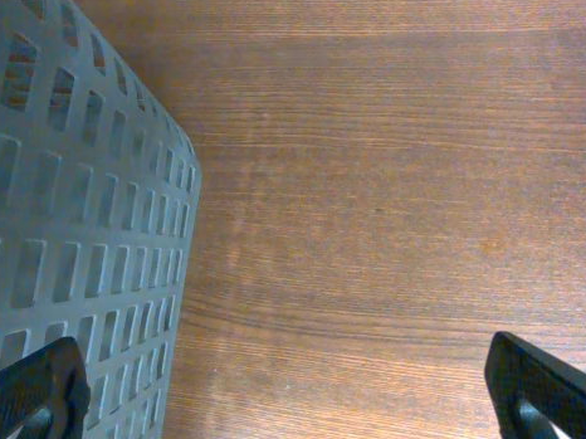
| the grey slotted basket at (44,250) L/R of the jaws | left |
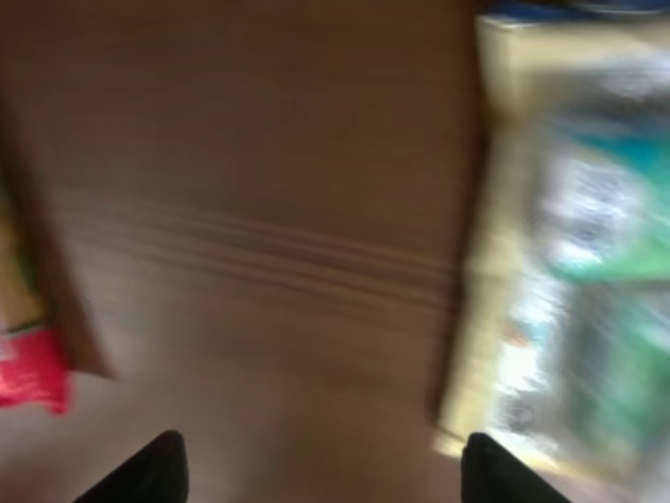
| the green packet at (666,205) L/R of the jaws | right |
